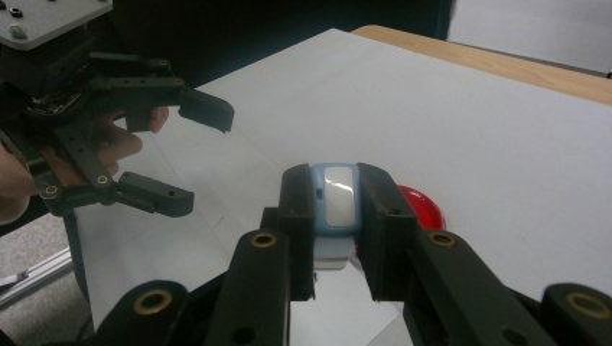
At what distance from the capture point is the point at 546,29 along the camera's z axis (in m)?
1.343

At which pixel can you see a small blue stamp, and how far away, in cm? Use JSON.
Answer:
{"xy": [334, 195], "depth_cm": 9.2}

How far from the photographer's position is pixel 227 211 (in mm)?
297

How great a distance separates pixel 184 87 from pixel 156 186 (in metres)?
0.083

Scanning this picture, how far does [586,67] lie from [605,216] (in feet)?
5.061

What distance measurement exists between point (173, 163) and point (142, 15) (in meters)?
0.597

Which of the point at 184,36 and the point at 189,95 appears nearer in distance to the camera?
the point at 189,95

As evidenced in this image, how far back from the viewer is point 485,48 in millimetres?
1544

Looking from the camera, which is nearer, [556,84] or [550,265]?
[550,265]

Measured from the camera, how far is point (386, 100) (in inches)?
15.48

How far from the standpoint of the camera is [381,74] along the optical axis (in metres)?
0.444

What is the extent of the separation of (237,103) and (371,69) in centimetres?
20.1

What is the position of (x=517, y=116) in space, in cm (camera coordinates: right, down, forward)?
(22.6, -6.1, 33.0)

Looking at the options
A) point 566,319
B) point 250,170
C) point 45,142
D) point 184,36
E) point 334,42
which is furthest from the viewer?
point 184,36

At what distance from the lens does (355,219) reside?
0.089 metres

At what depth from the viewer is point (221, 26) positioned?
2.599ft

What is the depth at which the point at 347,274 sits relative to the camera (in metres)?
0.231

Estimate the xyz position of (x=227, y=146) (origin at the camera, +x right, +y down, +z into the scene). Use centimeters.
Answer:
(-9.2, -3.3, 37.4)
